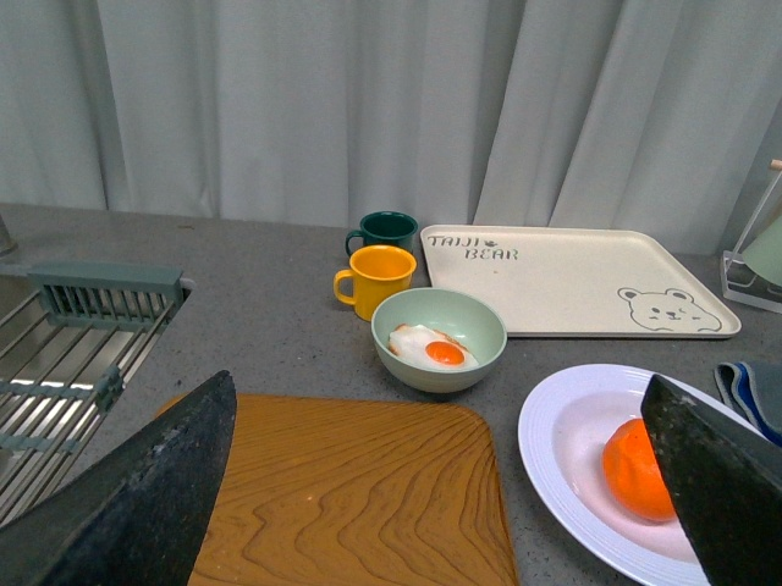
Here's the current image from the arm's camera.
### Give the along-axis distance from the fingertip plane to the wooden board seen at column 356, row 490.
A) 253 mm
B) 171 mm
B) 171 mm

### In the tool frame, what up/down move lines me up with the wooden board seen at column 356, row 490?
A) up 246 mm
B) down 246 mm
B) down 246 mm

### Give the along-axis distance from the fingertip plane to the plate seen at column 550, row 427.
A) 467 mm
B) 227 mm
B) 227 mm

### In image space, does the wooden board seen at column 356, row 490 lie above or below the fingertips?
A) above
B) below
B) below

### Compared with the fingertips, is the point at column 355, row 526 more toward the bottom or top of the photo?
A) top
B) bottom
B) bottom

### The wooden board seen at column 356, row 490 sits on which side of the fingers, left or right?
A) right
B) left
B) left

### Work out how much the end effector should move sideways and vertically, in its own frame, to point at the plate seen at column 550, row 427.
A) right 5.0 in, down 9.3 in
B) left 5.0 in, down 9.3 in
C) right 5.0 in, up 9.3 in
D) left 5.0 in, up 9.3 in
A) right 5.0 in, down 9.3 in

